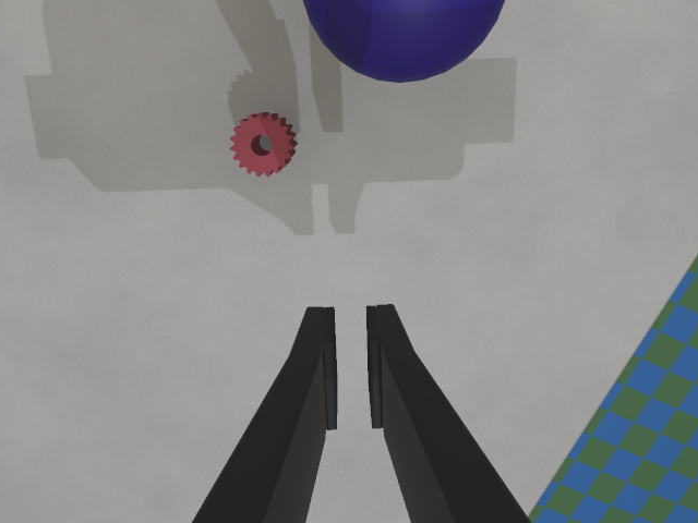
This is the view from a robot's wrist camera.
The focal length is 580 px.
Prompt: Give me the range from the camera to the gear near (x=253, y=148).
Response: 7.2in

Prompt: How far does the camera sit from point (x=531, y=182)?
Response: 7.9in

Prompt: What distance separates point (x=657, y=484) from point (x=686, y=366)?
Response: 9.4in

